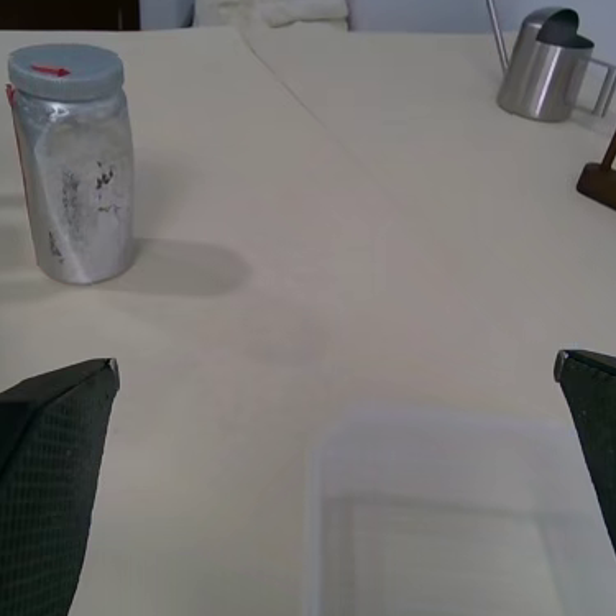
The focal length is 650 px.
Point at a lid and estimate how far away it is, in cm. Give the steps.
Position in the image: (69, 73)
Edges: (9, 73), (124, 73)
Apparent size = 124 - 9 = 115 px
Real size ~ 4.9 cm
Distance from the camera = focal length * real size / apparent size = 650 * 4.9 / 115 = 27.7 cm
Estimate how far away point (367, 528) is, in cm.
24.3
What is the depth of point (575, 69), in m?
0.581
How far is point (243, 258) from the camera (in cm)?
37.5
